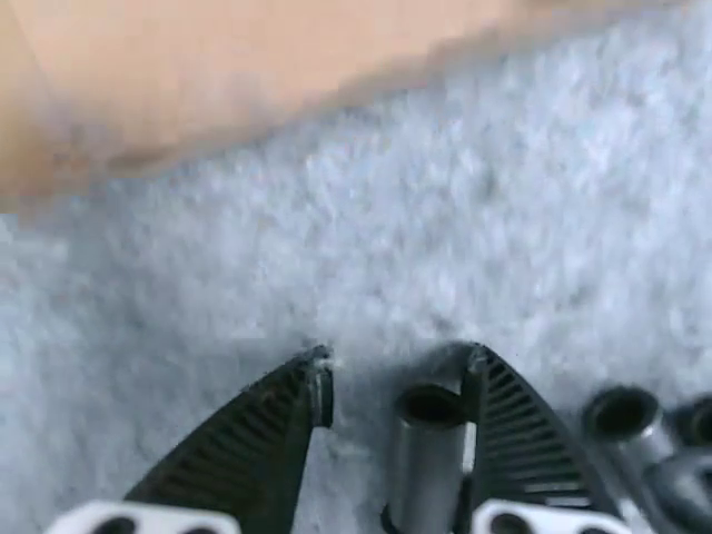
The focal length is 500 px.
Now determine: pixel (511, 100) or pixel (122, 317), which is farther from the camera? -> Pixel (122, 317).
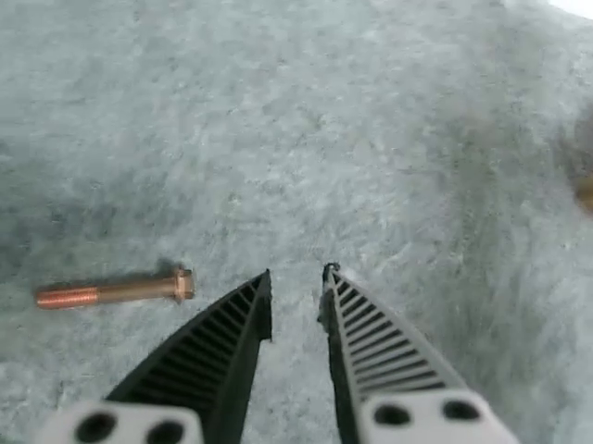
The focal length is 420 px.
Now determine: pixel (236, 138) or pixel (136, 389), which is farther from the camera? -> Pixel (236, 138).
